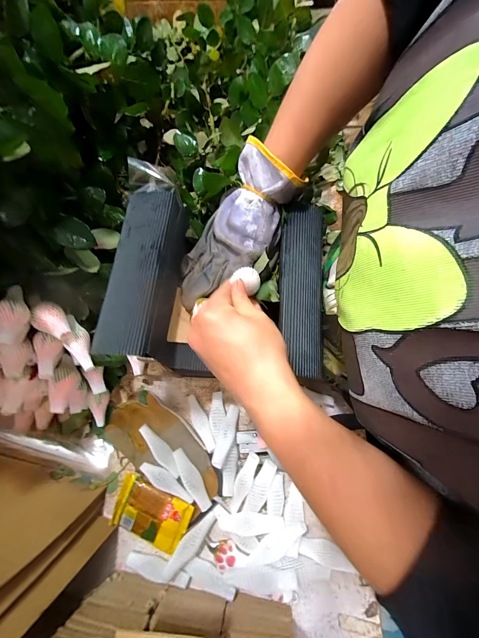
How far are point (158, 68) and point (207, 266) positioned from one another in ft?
2.00

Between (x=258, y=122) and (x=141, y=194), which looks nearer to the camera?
(x=141, y=194)

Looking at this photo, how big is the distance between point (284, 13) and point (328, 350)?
572 mm

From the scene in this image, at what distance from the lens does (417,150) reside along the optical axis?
136 millimetres

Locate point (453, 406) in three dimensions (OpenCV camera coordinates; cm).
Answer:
(10.0, 4.1, 12.0)

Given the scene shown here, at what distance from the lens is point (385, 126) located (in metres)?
0.17

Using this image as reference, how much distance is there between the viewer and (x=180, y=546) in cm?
35.7

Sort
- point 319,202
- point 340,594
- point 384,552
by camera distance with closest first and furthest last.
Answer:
point 384,552 < point 340,594 < point 319,202

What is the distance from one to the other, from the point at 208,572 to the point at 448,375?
42.5cm

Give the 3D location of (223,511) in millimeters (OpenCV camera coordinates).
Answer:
(-22, 275, 366)

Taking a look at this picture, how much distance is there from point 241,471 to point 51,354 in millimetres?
308

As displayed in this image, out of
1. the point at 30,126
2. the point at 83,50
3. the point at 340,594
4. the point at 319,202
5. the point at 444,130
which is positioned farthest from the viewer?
the point at 319,202

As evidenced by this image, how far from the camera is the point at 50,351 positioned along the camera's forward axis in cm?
33.6

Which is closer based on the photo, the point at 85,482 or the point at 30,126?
the point at 30,126

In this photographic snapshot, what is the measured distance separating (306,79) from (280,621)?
0.63 meters

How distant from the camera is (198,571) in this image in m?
0.36

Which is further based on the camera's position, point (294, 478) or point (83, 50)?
point (83, 50)

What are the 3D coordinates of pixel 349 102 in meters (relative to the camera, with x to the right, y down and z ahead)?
(0.115, -0.227, 0.269)

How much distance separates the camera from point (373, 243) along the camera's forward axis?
15.2cm

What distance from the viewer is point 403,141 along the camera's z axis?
0.482 ft

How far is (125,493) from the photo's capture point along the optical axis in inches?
14.80

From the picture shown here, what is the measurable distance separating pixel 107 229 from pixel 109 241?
23mm

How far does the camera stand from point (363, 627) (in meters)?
0.34
